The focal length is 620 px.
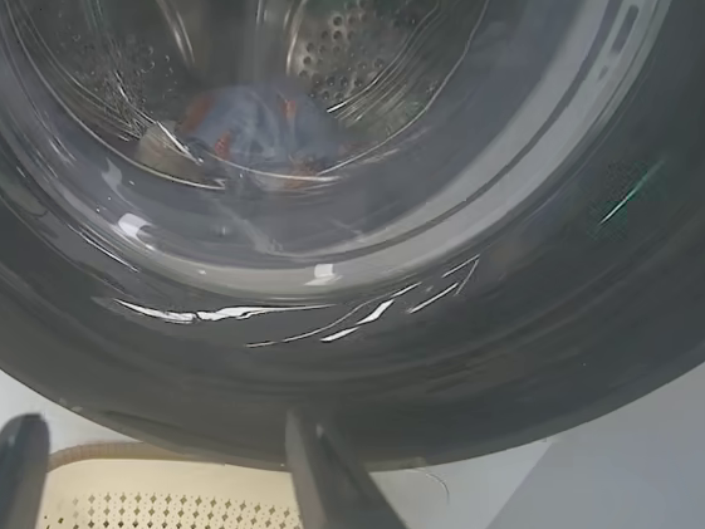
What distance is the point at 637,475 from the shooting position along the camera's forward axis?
769 mm

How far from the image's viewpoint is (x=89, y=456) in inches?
16.16

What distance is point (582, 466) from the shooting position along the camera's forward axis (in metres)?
0.756

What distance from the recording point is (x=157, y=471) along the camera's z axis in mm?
435
